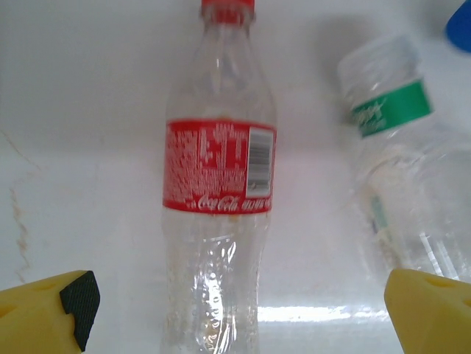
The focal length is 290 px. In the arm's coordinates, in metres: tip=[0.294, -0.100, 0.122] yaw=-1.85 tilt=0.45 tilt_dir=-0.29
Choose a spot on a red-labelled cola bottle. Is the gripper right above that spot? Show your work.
Red-labelled cola bottle: at (219, 170)
Spot straight below the gripper: (240, 243)
Gap right in the image ≈ -0.009 m
Gap up in the image ≈ 0.037 m
Image right, in the arm's axes = (cos(yaw), sin(yaw)) = (cos(-1.85), sin(-1.85)) = (-0.276, -0.961)
Image up, in the arm's axes = (-sin(yaw), cos(yaw)) = (0.961, -0.276)
Move = gap right × image right + gap up × image up = -0.009 × (-0.276, -0.961) + 0.037 × (0.961, -0.276) = (0.038, -0.002) m
New position = tip + move = (0.294, -0.100) + (0.038, -0.002) = (0.332, -0.102) m
Length of the move = √(0.038² + (-0.002)²) = 0.038 m
Lined up (within 0.02 m)? 0.038 ≥ 0.02, so no
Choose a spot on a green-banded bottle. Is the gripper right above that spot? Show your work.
Green-banded bottle: at (397, 162)
Spot straight below the gripper: (240, 243)
Gap right in the image ≈ 0.108 m
Gap up in the image ≈ 0.042 m
Image right, in the arm's axes = (cos(yaw), sin(yaw)) = (cos(-1.85), sin(-1.85)) = (-0.276, -0.961)
Image up, in the arm's axes = (-sin(yaw), cos(yaw)) = (0.961, -0.276)
Move = gap right × image right + gap up × image up = 0.108 × (-0.276, -0.961) + 0.042 × (0.961, -0.276) = (0.011, -0.115) m
New position = tip + move = (0.294, -0.100) + (0.011, -0.115) = (0.305, -0.215) m
Length of the move = √(0.011² + (-0.115)²) = 0.116 m
Lined up (within 0.02 m)? 0.116 ≥ 0.02, so no
